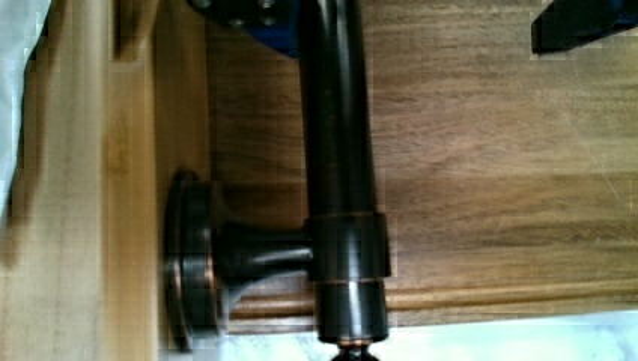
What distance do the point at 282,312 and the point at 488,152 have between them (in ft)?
0.396

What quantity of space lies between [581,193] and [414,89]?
0.093 m

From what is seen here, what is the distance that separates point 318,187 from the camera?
0.478 ft

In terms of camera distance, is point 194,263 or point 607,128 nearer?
point 194,263

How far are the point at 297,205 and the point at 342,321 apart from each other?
79 millimetres

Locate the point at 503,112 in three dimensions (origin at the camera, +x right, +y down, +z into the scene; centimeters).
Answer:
(8.5, -3.0, 22.4)

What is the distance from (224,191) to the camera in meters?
0.208

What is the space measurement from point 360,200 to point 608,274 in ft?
0.484

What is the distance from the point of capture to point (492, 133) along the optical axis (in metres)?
0.222

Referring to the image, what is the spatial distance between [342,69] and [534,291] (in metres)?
0.143

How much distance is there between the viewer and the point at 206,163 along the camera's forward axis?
201 mm

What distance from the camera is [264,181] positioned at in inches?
8.26

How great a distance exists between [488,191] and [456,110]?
4.1 cm

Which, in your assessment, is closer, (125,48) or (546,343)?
(125,48)

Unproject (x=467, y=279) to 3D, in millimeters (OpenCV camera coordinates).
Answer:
(65, 47, 213)

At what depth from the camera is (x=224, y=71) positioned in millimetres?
216

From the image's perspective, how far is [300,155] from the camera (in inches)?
8.38

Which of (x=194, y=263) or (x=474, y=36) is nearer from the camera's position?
(x=194, y=263)

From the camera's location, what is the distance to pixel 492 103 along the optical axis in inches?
8.81

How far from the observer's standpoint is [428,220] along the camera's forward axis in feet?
0.703

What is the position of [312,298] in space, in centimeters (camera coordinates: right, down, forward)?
(-0.6, 5.5, 20.7)
